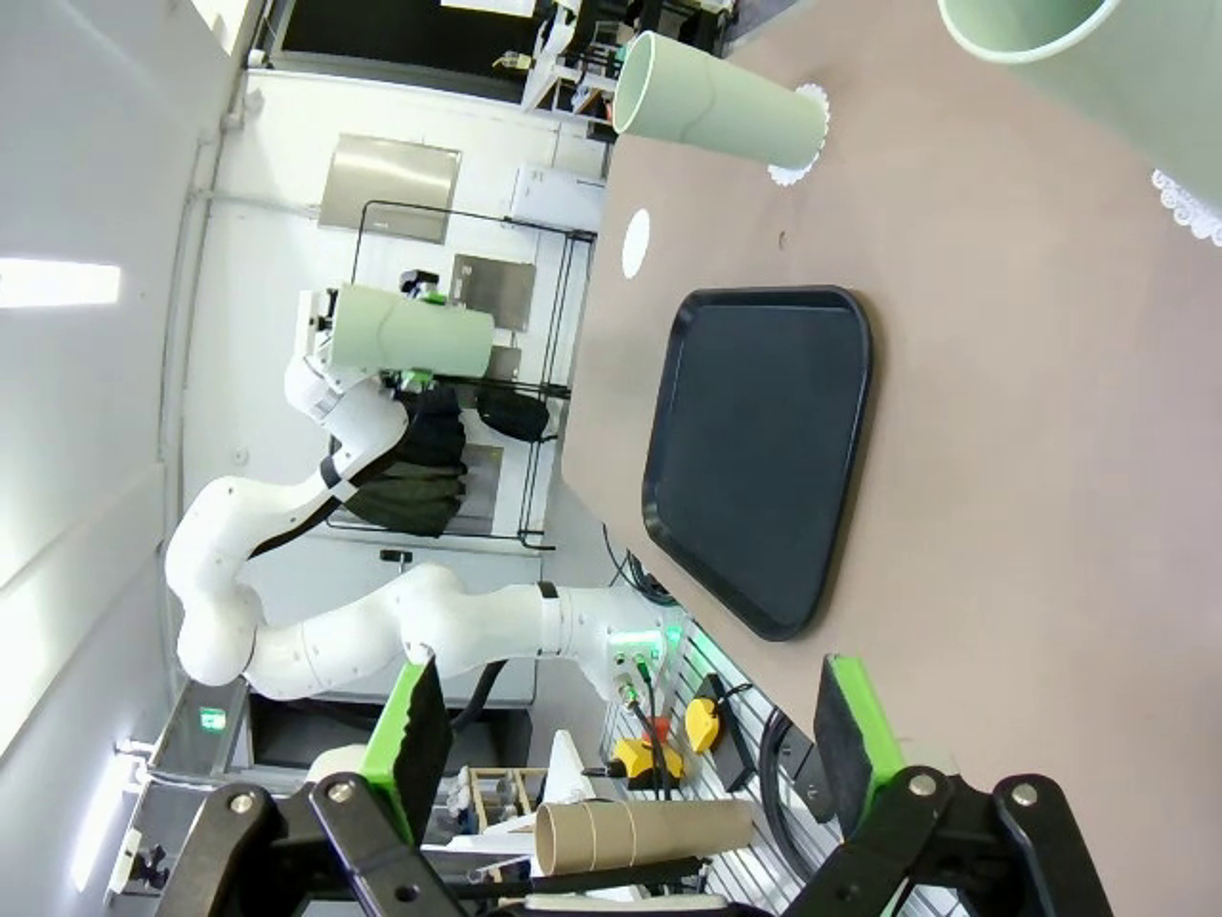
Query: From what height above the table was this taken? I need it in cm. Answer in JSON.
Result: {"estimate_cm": 29.9}
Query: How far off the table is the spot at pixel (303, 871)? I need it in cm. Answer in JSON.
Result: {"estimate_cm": 31.2}
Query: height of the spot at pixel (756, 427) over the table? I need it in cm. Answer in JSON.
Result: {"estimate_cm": 0.0}
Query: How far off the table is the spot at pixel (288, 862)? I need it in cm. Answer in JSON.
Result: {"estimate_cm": 31.5}
